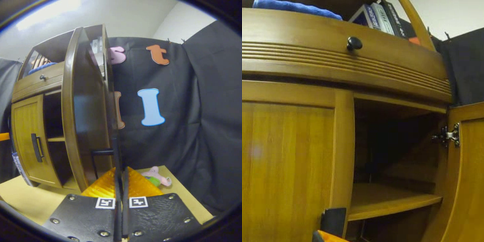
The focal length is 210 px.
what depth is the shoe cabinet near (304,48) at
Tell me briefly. Estimated at 270 mm.
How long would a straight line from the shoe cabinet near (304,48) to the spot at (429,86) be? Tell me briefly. approx 250 mm
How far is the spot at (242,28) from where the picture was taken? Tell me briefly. 231 mm.
